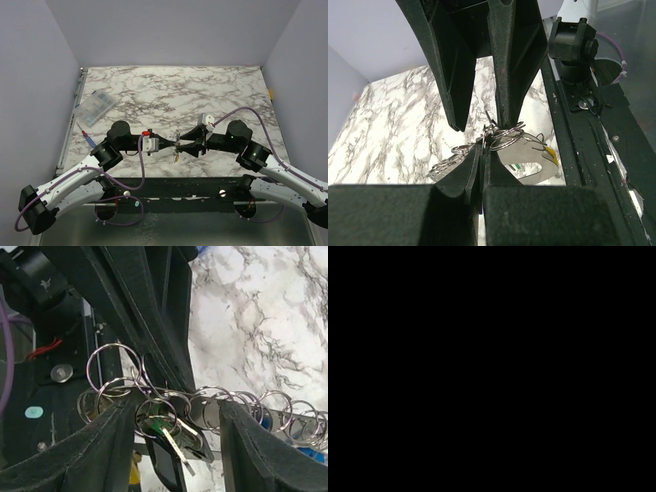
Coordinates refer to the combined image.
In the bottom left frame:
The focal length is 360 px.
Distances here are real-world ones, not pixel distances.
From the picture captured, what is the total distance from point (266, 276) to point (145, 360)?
0.441 m

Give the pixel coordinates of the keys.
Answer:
(173, 445)

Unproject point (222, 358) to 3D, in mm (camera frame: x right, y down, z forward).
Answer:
(78, -13, 473)

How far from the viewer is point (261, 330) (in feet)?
1.604

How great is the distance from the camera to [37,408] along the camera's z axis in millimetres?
466

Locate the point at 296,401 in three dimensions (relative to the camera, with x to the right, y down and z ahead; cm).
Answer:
(16.3, 4.0, 42.5)

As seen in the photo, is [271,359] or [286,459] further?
[271,359]

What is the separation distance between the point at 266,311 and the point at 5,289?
0.343 meters

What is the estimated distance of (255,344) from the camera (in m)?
0.478

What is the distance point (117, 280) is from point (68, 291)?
354 mm

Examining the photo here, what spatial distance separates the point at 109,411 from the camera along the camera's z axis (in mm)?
129

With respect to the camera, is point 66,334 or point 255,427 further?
point 66,334

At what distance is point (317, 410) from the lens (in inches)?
16.07

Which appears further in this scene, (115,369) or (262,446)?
(115,369)

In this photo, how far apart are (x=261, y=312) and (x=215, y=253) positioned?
5.83 inches

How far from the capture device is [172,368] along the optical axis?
0.524 ft

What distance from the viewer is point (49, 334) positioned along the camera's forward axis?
51.1 cm

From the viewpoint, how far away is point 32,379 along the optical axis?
1.616 feet
